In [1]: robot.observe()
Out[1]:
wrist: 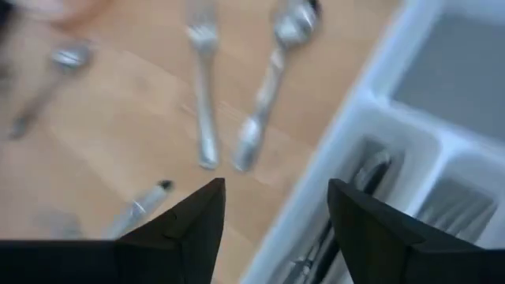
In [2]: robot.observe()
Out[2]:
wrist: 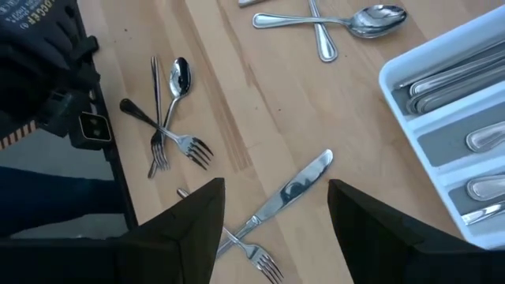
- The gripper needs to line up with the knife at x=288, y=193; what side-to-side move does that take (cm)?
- right by 2.9 centimeters
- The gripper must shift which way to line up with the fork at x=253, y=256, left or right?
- left
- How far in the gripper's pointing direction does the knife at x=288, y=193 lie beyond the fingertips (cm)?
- ~15.9 centimeters
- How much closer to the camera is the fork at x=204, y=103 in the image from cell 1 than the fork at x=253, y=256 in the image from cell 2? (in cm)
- 4.3 centimeters
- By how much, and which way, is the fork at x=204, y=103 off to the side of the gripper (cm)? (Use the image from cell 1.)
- left by 6.0 centimeters
